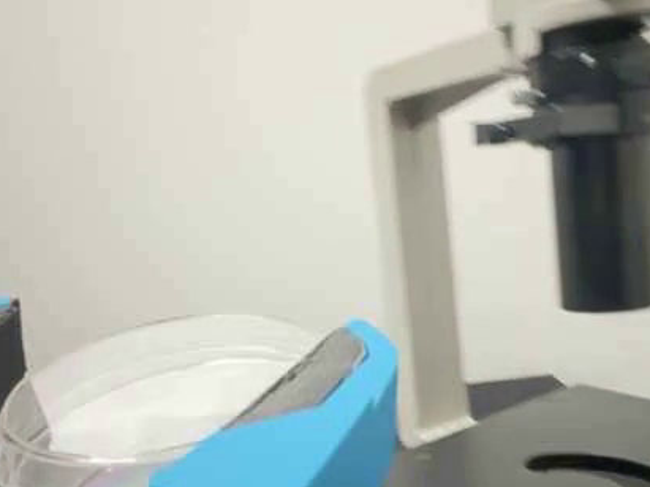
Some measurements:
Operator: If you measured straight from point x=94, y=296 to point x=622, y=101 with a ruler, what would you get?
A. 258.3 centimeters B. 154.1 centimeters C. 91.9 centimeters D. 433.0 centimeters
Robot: C.
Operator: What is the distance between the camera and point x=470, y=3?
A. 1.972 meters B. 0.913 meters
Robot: B.
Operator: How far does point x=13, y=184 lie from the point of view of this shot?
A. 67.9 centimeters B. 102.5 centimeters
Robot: B.
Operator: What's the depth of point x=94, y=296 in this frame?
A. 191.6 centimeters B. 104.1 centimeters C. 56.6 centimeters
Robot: B.
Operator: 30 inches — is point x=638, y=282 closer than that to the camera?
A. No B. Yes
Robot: B.
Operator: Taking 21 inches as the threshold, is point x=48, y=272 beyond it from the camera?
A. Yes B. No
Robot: A.
